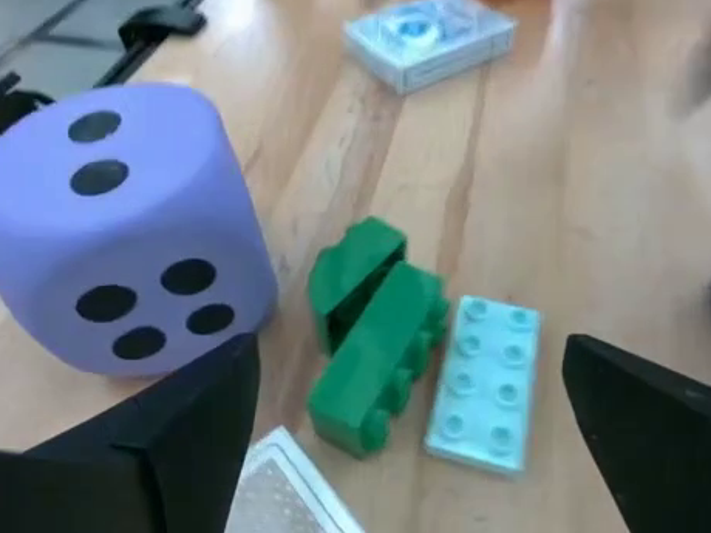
Q1. At what distance from the camera does the purple die at column 122, row 221 appear?
A1. 0.143 meters

Q2. How long would a straight line from the point at column 518, row 456 to the pale teal block at column 484, row 382 be?
A2. 0.028 meters

Q3. Give me the range from the camera to the pale teal block at column 484, row 382.
A3. 0.179 meters

Q4. how far apart the point at column 425, row 48 and the purple die at column 122, row 221
A4. 0.232 meters

